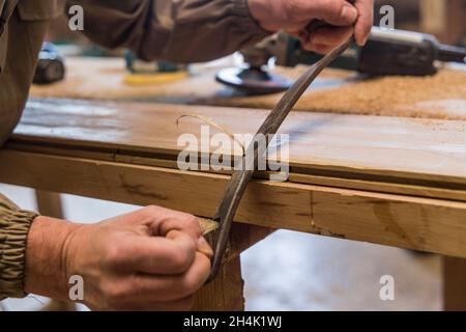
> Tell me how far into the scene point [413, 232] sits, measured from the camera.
About 77 cm
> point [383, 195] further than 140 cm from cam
Nope
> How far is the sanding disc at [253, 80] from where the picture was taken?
About 127 cm
